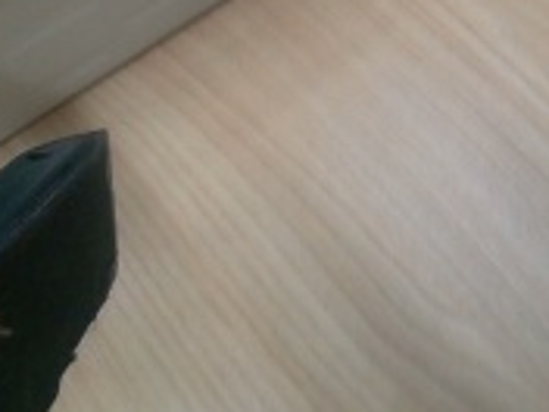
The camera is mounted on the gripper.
From the viewpoint of this photo, the spot at 531,216 is 22.0 cm away.
Along the viewing axis, the spot at 10,63 lies beyond the spot at 10,401 by 17.4 cm.
In the real scene, the spot at 413,157 and the spot at 10,63 are separated by 14.8 cm, point to point.
In this image, the depth of the spot at 413,157 is roughly 23.9 cm.
Looking through the camera, the spot at 344,32 is about 27.1 cm away.
The straight-line distance between the spot at 344,32 and the spot at 531,216 is 10.6 cm.
